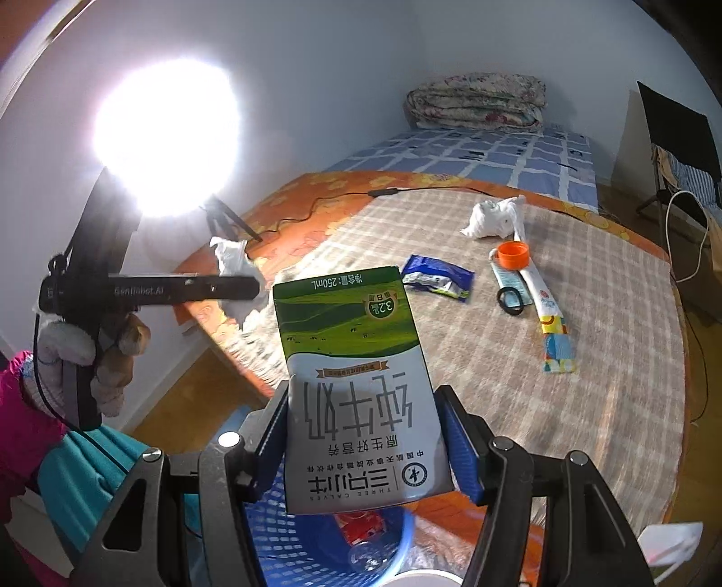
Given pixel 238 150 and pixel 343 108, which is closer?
pixel 238 150

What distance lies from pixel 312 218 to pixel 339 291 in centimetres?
55.9

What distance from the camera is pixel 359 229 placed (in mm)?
518

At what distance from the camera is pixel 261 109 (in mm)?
723

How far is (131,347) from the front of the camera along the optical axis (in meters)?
0.156

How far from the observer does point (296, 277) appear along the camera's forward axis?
18.04 inches

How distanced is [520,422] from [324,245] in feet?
1.417

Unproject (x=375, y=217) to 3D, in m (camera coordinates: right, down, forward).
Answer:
(0.026, -0.193, 0.533)

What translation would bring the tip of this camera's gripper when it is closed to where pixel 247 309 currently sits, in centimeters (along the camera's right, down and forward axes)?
(-8.9, -4.0, 7.2)

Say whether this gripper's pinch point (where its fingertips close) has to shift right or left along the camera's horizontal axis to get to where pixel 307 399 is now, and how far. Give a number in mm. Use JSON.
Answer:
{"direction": "left", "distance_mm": 22}

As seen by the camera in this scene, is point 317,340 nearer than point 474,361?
Yes

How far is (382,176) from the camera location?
0.719m

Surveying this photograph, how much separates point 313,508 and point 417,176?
2.461ft

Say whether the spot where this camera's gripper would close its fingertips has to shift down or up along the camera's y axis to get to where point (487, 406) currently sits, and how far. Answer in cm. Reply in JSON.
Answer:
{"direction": "down", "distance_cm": 5.4}

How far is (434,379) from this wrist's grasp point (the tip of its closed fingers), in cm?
17.1

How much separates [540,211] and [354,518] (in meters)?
0.652

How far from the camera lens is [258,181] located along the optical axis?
0.852 meters

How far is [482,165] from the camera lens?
2.342 feet

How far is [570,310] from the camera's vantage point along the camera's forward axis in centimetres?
28.6

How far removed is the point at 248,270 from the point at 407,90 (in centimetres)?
159.4

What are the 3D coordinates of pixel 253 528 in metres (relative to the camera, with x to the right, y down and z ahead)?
(-0.158, 0.310, 0.291)

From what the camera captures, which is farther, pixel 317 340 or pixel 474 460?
pixel 317 340

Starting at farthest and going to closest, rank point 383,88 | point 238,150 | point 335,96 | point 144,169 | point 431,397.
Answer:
1. point 383,88
2. point 335,96
3. point 238,150
4. point 144,169
5. point 431,397

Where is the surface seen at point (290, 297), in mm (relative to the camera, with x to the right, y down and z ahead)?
(-33, -8, 124)

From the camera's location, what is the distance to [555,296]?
305 millimetres

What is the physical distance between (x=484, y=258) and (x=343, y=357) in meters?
0.347

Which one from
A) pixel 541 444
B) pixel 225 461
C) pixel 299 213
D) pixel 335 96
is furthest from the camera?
pixel 335 96
